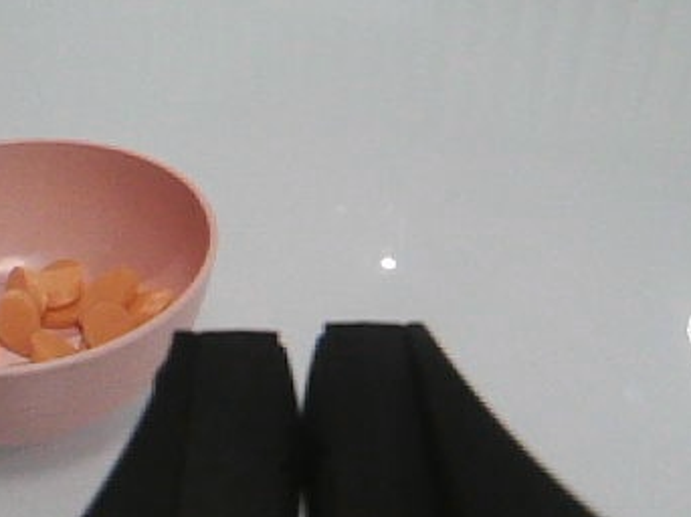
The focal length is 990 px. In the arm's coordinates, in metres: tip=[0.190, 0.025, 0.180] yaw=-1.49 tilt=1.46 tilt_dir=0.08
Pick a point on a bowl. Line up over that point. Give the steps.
Bowl: pixel (3, 297)
Going straight down, the gripper lands at: (302, 403)
Gap right in the image ≈ -0.105 m
Gap up in the image ≈ 0.211 m
Image right, in the arm's axes = (cos(yaw), sin(yaw)) = (cos(-1.49), sin(-1.49)) = (0.081, -0.997)
Image up, in the arm's axes = (-sin(yaw), cos(yaw)) = (0.997, 0.081)
Move = gap right × image right + gap up × image up = -0.105 × (0.081, -0.997) + 0.211 × (0.997, 0.081) = (0.202, 0.122) m
New position = tip + move = (0.190, 0.025) + (0.202, 0.122) = (0.392, 0.147) m
Length of the move = √(0.202² + 0.122²) = 0.236 m
Lined up already (within 0.02 m)? 0.236 ≥ 0.02, so no
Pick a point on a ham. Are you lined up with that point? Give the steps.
Ham: pixel (43, 312)
Going straight down, the gripper lands at: (302, 403)
Gap right in the image ≈ -0.091 m
Gap up in the image ≈ 0.208 m
Image right, in the arm's axes = (cos(yaw), sin(yaw)) = (cos(-1.49), sin(-1.49)) = (0.081, -0.997)
Image up, in the arm's axes = (-sin(yaw), cos(yaw)) = (0.997, 0.081)
Move = gap right × image right + gap up × image up = -0.091 × (0.081, -0.997) + 0.208 × (0.997, 0.081) = (0.200, 0.108) m
New position = tip + move = (0.190, 0.025) + (0.200, 0.108) = (0.390, 0.133) m
Length of the move = √(0.200² + 0.108²) = 0.227 m
Lined up (within 0.02 m)? 0.227 ≥ 0.02, so no
